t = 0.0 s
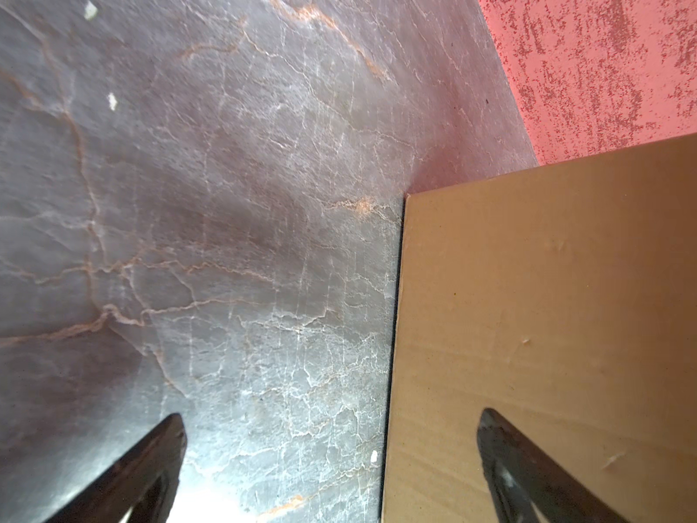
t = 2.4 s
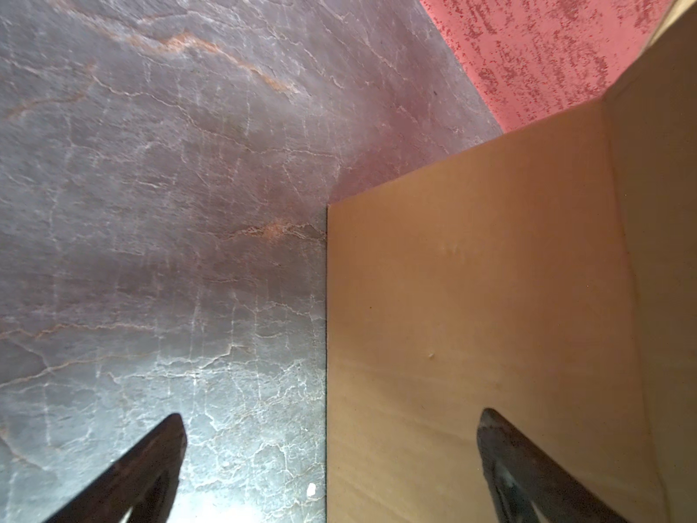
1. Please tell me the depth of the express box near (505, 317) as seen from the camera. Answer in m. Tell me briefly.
About 0.128 m.
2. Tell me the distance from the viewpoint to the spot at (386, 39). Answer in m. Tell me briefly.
It's 0.311 m away.
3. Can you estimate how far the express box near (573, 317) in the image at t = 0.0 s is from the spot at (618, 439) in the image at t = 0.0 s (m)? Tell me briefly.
Close to 0.050 m.
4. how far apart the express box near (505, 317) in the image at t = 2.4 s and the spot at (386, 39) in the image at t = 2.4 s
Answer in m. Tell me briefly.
Best guess: 0.304 m.
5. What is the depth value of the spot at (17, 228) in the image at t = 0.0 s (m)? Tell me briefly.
Around 0.085 m.
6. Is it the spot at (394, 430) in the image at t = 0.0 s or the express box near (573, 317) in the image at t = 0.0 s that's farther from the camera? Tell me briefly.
The farther one is the spot at (394, 430) in the image at t = 0.0 s.
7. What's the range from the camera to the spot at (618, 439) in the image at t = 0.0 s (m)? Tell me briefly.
Approximately 0.137 m.
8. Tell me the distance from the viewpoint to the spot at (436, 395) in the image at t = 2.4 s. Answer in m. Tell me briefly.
Maybe 0.148 m.
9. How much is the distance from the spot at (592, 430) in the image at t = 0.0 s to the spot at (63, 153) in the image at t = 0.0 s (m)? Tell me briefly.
About 0.239 m, straight-line.
